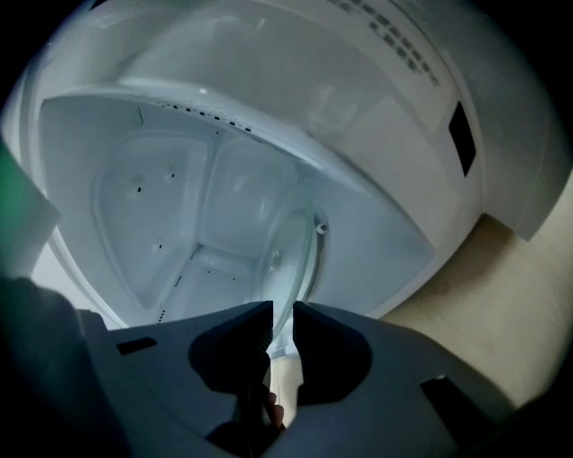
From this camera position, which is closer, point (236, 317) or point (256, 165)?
point (236, 317)

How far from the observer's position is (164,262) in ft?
0.636

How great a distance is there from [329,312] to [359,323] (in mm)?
20

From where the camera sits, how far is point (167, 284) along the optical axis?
0.199m

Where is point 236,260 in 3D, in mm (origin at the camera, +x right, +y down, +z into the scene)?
(-125, 65, 347)

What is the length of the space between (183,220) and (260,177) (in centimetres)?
17.6

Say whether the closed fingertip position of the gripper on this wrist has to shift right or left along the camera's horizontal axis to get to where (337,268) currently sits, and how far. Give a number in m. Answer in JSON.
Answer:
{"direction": "right", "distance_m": 0.054}

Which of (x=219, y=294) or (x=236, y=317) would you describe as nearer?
(x=236, y=317)

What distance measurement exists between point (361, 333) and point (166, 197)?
26.0cm

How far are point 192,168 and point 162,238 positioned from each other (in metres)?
0.126

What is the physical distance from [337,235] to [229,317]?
0.108m

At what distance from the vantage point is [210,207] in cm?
27.4

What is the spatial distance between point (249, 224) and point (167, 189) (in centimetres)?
17.5

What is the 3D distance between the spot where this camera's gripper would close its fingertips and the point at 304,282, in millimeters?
46

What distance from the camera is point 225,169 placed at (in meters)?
0.234

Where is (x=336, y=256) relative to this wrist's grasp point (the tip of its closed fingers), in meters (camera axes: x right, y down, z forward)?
(0.054, -0.035, 0.011)

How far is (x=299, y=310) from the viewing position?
89 millimetres

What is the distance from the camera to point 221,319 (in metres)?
0.066

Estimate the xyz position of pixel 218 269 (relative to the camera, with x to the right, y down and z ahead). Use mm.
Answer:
(-161, 83, 314)

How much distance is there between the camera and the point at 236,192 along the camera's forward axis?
0.857ft

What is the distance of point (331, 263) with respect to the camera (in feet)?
0.394

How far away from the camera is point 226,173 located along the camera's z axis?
0.784 feet

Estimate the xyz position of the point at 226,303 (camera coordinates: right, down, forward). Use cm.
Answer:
(-11.8, 14.1, 25.4)

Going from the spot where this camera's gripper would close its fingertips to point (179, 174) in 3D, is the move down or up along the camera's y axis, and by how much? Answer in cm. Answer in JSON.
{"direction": "up", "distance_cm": 14.7}

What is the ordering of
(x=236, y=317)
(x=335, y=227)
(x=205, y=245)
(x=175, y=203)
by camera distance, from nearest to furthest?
(x=236, y=317) → (x=335, y=227) → (x=175, y=203) → (x=205, y=245)

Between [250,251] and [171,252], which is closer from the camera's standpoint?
[171,252]

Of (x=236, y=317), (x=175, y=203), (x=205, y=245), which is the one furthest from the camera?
(x=205, y=245)
